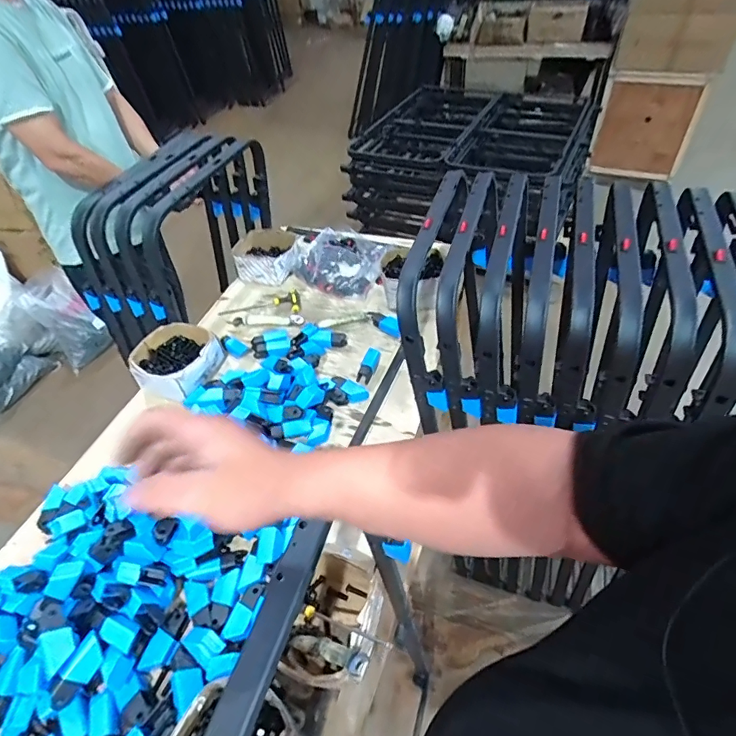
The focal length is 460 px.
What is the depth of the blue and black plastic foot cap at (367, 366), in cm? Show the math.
Edge pixels: (376, 349), (360, 381)
True size ≈ 7.8 cm
Size in pixels = √((376 - 360)² + (381 - 349)²) = 36 px
Depth = focal length · true size / size in pixels = 460 · 7.8 / 36 = 99.7 cm
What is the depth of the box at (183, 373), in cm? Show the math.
Edge pixels: (145, 396), (214, 335)
True size ≈ 20.3 cm
Size in pixels = √((214 - 145)² + (396 - 335)²) = 92 px
Depth = focal length · true size / size in pixels = 460 · 20.3 / 92 = 101.5 cm
